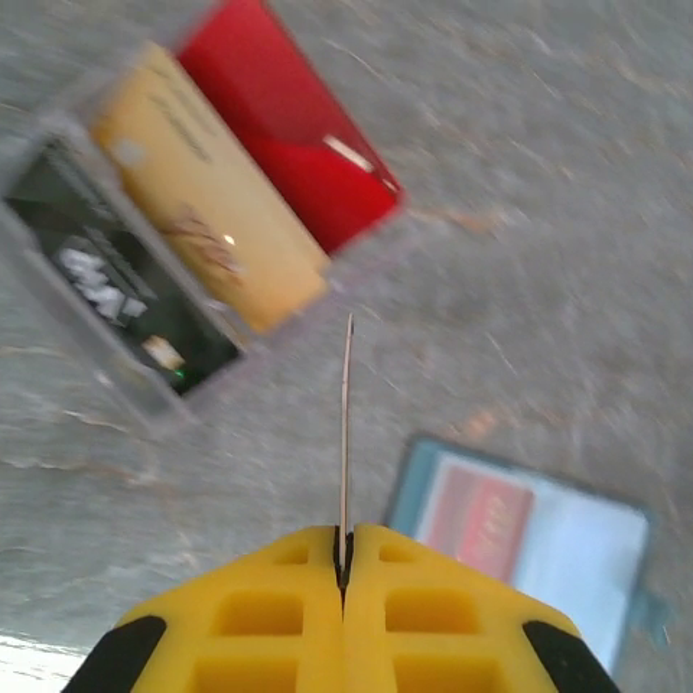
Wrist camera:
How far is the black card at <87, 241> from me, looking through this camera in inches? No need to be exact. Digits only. 7
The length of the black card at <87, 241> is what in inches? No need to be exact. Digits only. 3
